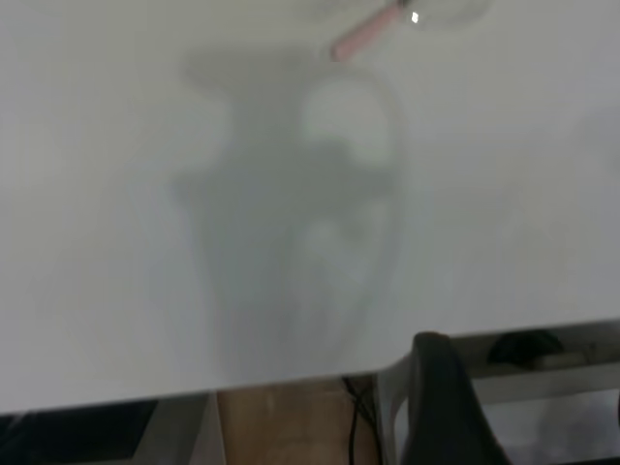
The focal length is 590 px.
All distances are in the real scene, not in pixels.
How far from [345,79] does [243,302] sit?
0.639 feet

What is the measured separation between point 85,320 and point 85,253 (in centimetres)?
5.7

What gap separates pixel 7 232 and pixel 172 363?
0.166m

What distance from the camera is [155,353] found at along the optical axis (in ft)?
1.629

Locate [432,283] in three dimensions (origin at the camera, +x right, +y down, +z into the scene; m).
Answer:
(0.095, 0.036, 0.489)

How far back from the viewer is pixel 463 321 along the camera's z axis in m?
0.498

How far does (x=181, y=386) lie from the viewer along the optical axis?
50.5 centimetres

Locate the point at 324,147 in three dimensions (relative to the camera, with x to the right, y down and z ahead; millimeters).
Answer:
(6, -71, 458)

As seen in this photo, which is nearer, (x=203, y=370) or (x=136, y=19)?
(x=136, y=19)

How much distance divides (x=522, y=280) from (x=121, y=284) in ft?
1.072

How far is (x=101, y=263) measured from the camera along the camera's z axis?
475 millimetres

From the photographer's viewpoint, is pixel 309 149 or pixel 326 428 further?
pixel 326 428

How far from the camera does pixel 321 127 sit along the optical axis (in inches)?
17.87

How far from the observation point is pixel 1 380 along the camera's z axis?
49.8 cm

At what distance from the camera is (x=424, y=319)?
1.629 feet

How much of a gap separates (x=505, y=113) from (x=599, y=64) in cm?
7.7

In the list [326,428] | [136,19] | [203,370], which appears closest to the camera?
[136,19]

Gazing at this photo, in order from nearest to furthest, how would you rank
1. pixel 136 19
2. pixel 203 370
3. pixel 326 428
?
pixel 136 19 → pixel 203 370 → pixel 326 428

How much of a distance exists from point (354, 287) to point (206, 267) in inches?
4.76

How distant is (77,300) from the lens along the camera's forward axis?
48.3cm

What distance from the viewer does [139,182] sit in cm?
46.0

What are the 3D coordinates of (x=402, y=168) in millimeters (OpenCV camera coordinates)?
(67, -56, 464)
